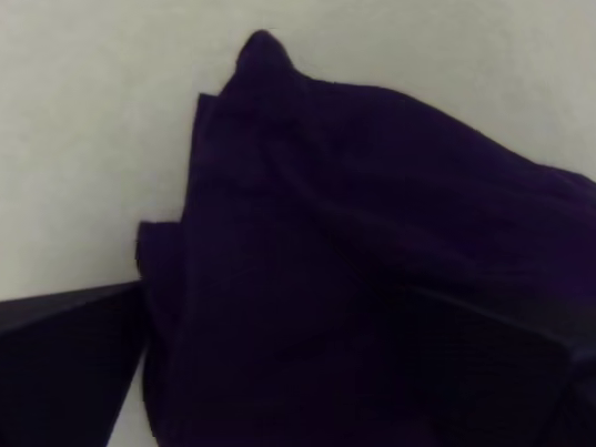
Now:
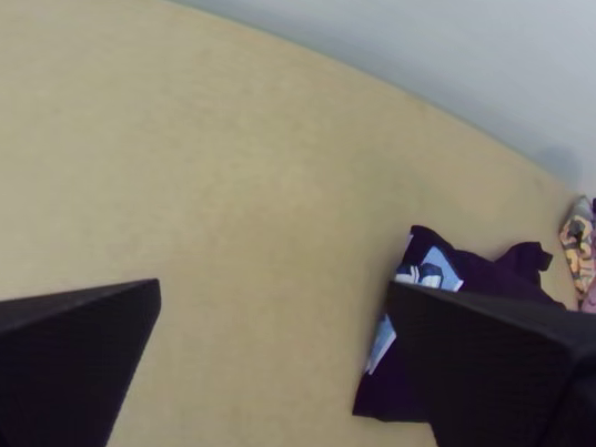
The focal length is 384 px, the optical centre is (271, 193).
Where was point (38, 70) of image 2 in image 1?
out of view
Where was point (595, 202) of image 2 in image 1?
out of view
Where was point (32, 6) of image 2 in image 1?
out of view
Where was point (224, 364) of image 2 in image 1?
hidden
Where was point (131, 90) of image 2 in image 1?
out of view
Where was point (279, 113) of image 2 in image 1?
[574, 14]
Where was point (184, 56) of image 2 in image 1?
out of view
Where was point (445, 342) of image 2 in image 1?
on the gripper
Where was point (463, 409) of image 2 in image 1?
on the gripper
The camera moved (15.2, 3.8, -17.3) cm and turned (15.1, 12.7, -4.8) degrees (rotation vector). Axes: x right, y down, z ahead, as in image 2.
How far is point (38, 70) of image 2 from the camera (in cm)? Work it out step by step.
Same point in image 1: out of view, so can't triangulate
Estimated depth ≈ 32.4 cm
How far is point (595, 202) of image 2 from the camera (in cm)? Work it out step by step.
Same point in image 1: out of view, so can't triangulate
Estimated depth ≈ 54.7 cm
